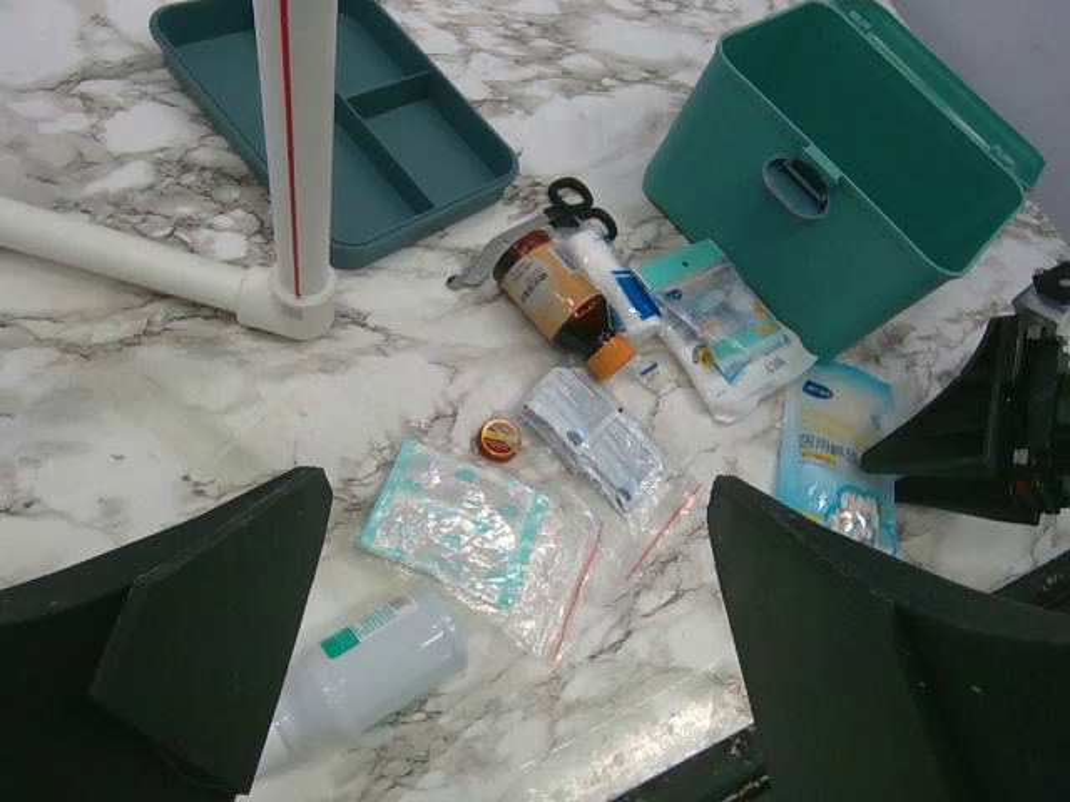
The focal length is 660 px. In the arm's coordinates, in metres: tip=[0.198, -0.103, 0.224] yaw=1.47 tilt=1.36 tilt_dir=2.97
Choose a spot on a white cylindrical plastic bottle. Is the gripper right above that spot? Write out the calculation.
White cylindrical plastic bottle: at (385, 660)
Where the gripper would land: (407, 616)
Error right in the image ≈ -0.008 m
Error up in the image ≈ -0.019 m
Image right, in the arm's axes = (cos(yaw), sin(yaw)) = (cos(1.47), sin(1.47)) = (0.101, 0.995)
Image up, in the arm's axes = (-sin(yaw), cos(yaw)) = (-0.995, 0.101)
Move = error right × image right + error up × image up = -0.008 × (0.101, 0.995) + (-0.019) × (-0.995, 0.101) = (0.018, -0.010) m
New position = tip + move = (0.198, -0.103) + (0.018, -0.010) = (0.216, -0.113) m
Length of the move = √(0.018² + (-0.010)²) = 0.021 m
Lined up (within 0.02 m)? 0.021 ≥ 0.02, so no
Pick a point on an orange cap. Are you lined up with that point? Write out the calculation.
Orange cap: at (611, 358)
Where the gripper would land: (407, 616)
Error right in the image ≈ 0.111 m
Error up in the image ≈ 0.161 m
Image right, in the arm's axes = (cos(yaw), sin(yaw)) = (cos(1.47), sin(1.47)) = (0.101, 0.995)
Image up, in the arm's axes = (-sin(yaw), cos(yaw)) = (-0.995, 0.101)
Move = error right × image right + error up × image up = 0.111 × (0.101, 0.995) + 0.161 × (-0.995, 0.101) = (-0.149, 0.127) m
New position = tip + move = (0.198, -0.103) + (-0.149, 0.127) = (0.049, 0.024) m
Length of the move = √((-0.149)² + 0.127²) = 0.196 m
Lined up (within 0.02 m)? 0.196 ≥ 0.02, so no
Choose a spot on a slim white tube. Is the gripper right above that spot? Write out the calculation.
Slim white tube: at (295, 29)
Where the gripper would land: (407, 616)
Error right in the image ≈ -0.071 m
Error up in the image ≈ 0.147 m
Image right, in the arm's axes = (cos(yaw), sin(yaw)) = (cos(1.47), sin(1.47)) = (0.101, 0.995)
Image up, in the arm's axes = (-sin(yaw), cos(yaw)) = (-0.995, 0.101)
Move = error right × image right + error up × image up = -0.071 × (0.101, 0.995) + 0.147 × (-0.995, 0.101) = (-0.153, -0.056) m
New position = tip + move = (0.198, -0.103) + (-0.153, -0.056) = (0.045, -0.159) m
Length of the move = √((-0.153)² + (-0.056)²) = 0.163 m
Lined up (within 0.02 m)? 0.163 ≥ 0.02, so no
